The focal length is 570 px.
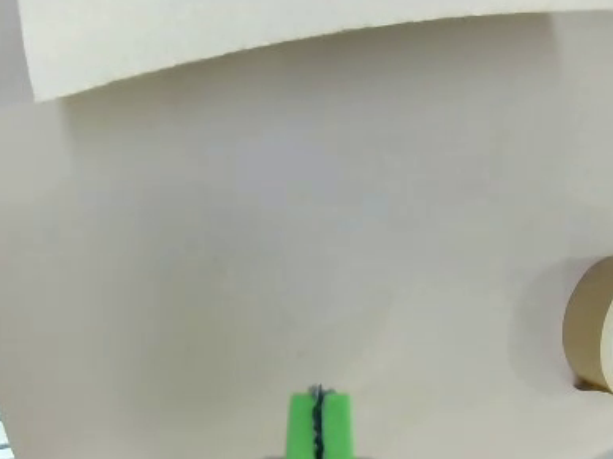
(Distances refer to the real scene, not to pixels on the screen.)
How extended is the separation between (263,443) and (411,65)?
11.04 inches

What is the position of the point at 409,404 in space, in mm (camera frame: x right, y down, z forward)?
(75, 125, 389)

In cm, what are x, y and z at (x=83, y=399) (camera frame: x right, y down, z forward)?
(-15.0, 11.3, 34.7)

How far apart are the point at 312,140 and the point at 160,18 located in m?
0.15

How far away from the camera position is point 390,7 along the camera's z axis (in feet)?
0.85

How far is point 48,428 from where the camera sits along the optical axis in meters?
0.34

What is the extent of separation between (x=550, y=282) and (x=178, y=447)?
11.80 inches

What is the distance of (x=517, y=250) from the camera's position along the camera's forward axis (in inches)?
15.64

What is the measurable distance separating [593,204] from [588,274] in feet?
0.18

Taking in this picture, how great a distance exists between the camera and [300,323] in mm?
371

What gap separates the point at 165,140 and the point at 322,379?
0.624ft

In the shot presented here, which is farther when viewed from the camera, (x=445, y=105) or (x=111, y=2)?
(x=445, y=105)

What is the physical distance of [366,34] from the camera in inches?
14.44

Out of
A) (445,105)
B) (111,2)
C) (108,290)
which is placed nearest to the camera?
(111,2)

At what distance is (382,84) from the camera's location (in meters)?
0.37

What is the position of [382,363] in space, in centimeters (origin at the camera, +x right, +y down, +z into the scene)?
(5.3, 9.3, 38.3)

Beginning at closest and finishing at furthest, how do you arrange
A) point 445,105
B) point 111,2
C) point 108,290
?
point 111,2, point 108,290, point 445,105

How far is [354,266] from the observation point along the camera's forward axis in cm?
37.5

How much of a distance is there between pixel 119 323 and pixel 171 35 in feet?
0.63

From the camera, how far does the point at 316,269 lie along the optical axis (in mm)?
371

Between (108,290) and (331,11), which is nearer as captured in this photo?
(331,11)

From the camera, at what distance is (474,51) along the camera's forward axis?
0.38 metres

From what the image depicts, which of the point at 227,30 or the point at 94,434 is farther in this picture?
the point at 94,434
